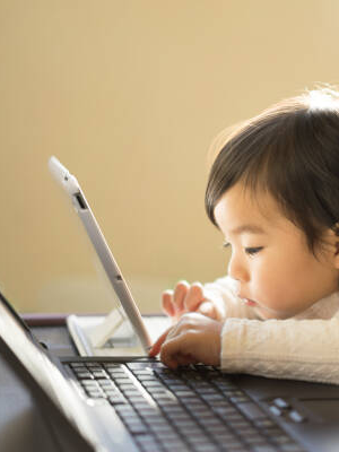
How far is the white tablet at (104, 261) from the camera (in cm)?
84.6
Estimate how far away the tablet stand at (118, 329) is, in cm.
87.7
